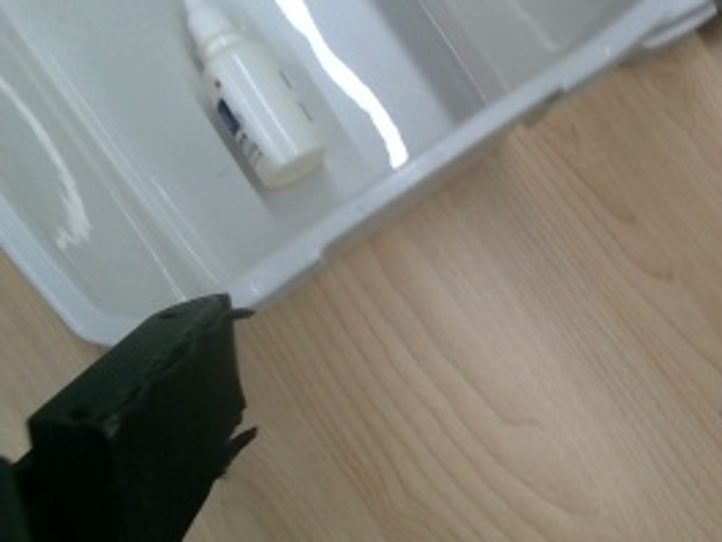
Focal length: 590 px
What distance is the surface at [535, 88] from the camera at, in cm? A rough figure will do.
From the lens, the surface at [535, 88] is about 14 cm away.
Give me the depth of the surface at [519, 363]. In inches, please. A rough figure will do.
The surface at [519, 363] is at a depth of 10 in.
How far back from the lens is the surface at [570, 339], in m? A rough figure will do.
The estimated depth of the surface at [570, 339] from the camera is 0.26 m.
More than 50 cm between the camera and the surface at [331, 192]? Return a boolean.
False
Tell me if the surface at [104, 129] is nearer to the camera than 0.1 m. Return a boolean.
False
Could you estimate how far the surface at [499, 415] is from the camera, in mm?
From where the picture was taken, the surface at [499, 415] is about 260 mm away.
